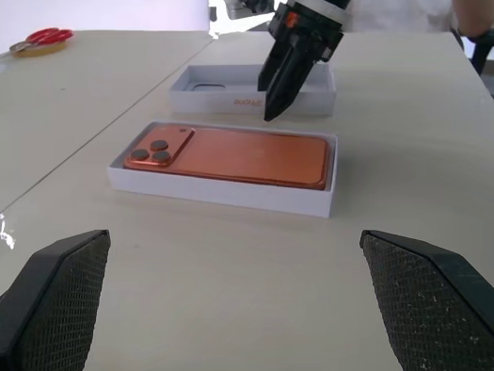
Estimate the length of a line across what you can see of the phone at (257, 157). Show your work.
True size ≈ 15.8 cm
Endpoints: (136, 145), (327, 164)
Apparent size = √((327 − 136)² + (164 − 145)²) = 192 px
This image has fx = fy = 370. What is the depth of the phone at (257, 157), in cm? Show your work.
Distance from the camera = focal length × true size ÷ apparent size = 370 × 15.8 ÷ 192 = 30.4 cm
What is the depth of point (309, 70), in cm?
33.8
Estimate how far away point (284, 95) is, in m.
0.35
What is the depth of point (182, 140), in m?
0.32
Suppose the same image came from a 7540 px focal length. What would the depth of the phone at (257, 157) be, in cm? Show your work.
Distance from the camera = focal length × true size ÷ apparent size = 7540 × 15.8 ÷ 192 = 620.5 cm
